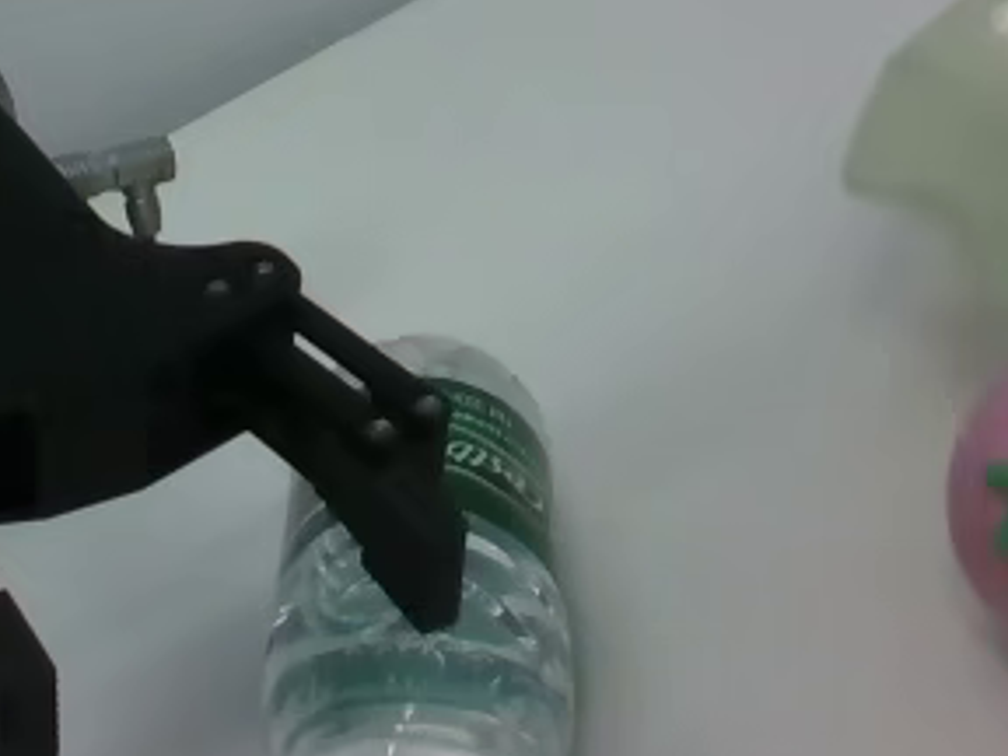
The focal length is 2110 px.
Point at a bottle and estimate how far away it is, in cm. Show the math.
Location: (418, 740)
Edges: (264, 682), (571, 697)
Apparent span = sqrt((571 - 264)^2 + (697 - 682)^2) = 307 px
Actual span: about 5.7 cm
Distance from the camera = focal length * actual span / apparent span = 2110 * 5.7 / 307 = 39.2 cm
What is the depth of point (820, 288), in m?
0.549
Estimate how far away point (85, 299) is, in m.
0.346
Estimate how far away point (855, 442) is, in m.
0.481
